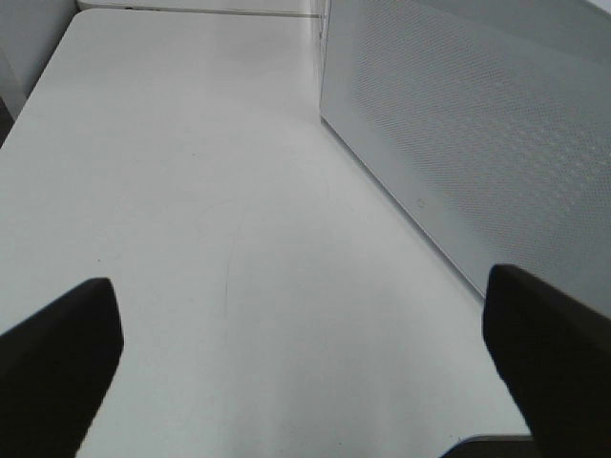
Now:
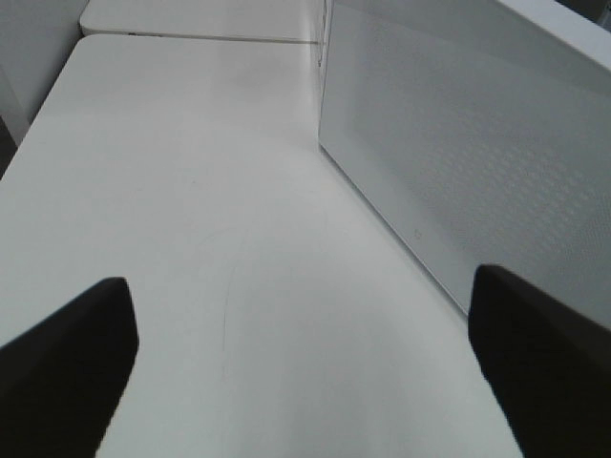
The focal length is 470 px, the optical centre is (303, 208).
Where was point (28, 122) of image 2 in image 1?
[24, 96]
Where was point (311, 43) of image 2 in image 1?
[312, 16]
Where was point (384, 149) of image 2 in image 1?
[386, 117]
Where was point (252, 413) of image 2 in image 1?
[255, 380]
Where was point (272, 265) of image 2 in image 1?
[273, 236]
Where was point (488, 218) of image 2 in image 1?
[492, 182]
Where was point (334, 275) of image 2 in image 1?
[336, 245]
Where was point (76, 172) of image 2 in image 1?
[75, 145]
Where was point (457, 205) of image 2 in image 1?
[461, 171]
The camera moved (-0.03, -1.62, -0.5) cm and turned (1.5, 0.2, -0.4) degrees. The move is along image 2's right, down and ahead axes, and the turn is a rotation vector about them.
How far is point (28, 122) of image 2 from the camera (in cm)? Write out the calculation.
In image 1: (24, 96)
Lens distortion: small
Without the rotation = (24, 96) rotated by (-1.5, -0.2, 0.4) degrees = (24, 107)
Disparity in y = 107 - 122 = -15 px
Pixels from centre = 107 - 208 = -101 px
Depth = (focal length * move down - pixels from centre * move ahead) / disparity = (470 * (-1.62) - (-101) * (-0.5)) / (-15) = (-761.4 - 50.5) / (-15) = -811.9 / (-15) = 54.1 cm
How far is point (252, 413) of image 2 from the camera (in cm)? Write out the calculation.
In image 1: (255, 380)
Lens distortion: small
Without the rotation = (255, 380) rotated by (-1.5, -0.2, 0.4) degrees = (252, 394)
Disparity in y = 394 - 413 = -19 px
Pixels from centre = 394 - 208 = 186 px
Depth = (focal length * move down - pixels from centre * move ahead) / disparity = (470 * (-1.62) - 186 * (-0.5)) / (-19) = (-761.4 - (-93)) / (-19) = -668.4 / (-19) = 35.2 cm
